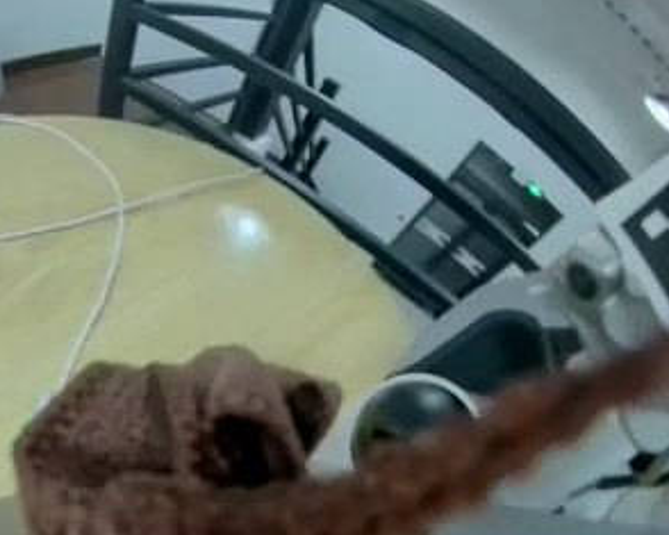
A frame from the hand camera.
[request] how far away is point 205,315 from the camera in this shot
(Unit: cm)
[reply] 22.5 cm from the camera.
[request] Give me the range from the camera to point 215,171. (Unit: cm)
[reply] The depth is 34.3 cm.
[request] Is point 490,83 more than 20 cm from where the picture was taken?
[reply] yes
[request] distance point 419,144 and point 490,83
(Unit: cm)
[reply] My estimate is 341.7 cm.
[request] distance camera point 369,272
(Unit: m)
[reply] Looks like 0.375 m.
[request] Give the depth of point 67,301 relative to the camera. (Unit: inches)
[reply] About 6.6 in.
